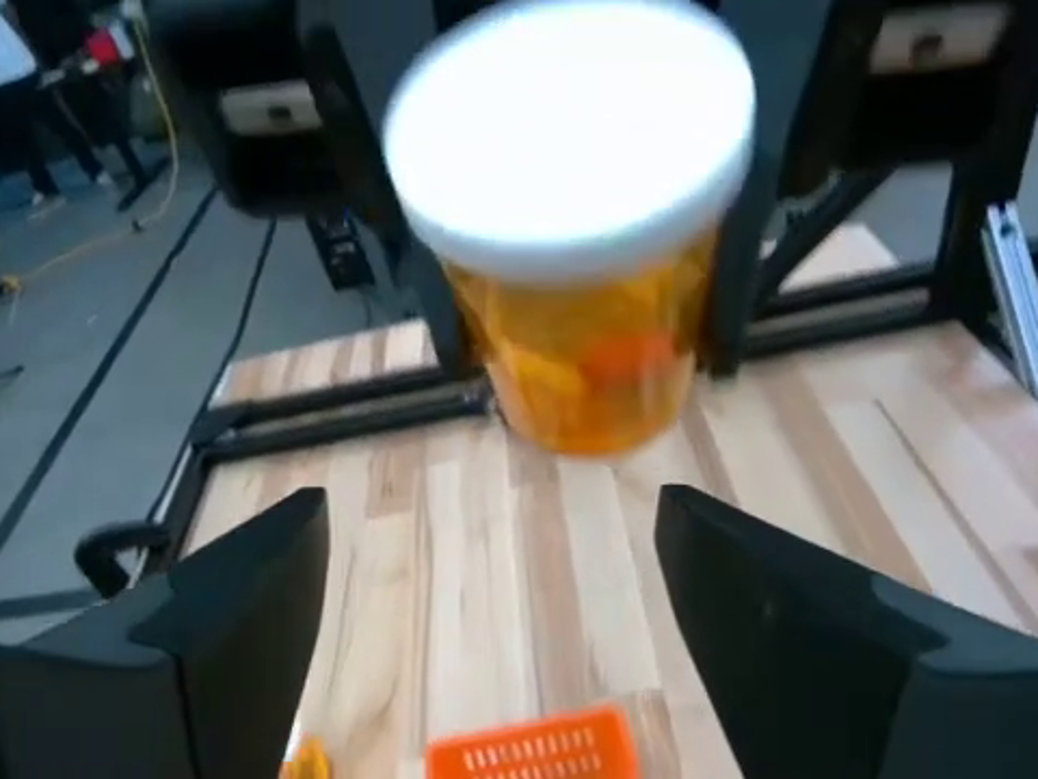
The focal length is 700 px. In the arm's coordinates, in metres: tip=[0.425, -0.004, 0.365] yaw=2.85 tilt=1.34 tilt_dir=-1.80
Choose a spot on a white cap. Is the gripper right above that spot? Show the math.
White cap: at (567, 133)
Where the gripper would land: (499, 517)
Error right in the image ≈ 0.021 m
Error up in the image ≈ 0.007 m
Image right, in the arm's axes = (cos(yaw), sin(yaw)) = (cos(2.85), sin(2.85)) = (-0.958, 0.287)
Image up, in the arm's axes = (-sin(yaw), cos(yaw)) = (-0.287, -0.958)
Move = error right × image right + error up × image up = 0.021 × (-0.958, 0.287) + 0.007 × (-0.287, -0.958) = (-0.022, -0.001) m
New position = tip + move = (0.425, -0.004) + (-0.022, -0.001) = (0.403, -0.005) m
Distance to move = √((-0.022)² + (-0.001)²) = 0.022 m
Lined up (within 0.02 m)? 0.022 ≥ 0.02, so no
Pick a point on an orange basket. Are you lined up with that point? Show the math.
Orange basket: at (571, 745)
Where the gripper would land: (499, 517)
Error right in the image ≈ -0.015 m (as if seen from straight overhead; perspective puts the point's pixel right of the landing spot)
Error up in the image ≈ 0.140 m (as if seen from straight overhead; perspective puts the point's pixel below the landing spot)
Image right, in the arm's axes = (cos(yaw), sin(yaw)) = (cos(2.85), sin(2.85)) = (-0.958, 0.287)
Image up, in the arm's axes = (-sin(yaw), cos(yaw)) = (-0.287, -0.958)
Move = error right × image right + error up × image up = -0.015 × (-0.958, 0.287) + 0.140 × (-0.287, -0.958) = (-0.026, -0.138) m
New position = tip + move = (0.425, -0.004) + (-0.026, -0.138) = (0.399, -0.142) m
Distance to move = √((-0.026)² + (-0.138)²) = 0.140 m
Lined up (within 0.02 m)? 0.140 ≥ 0.02, so no
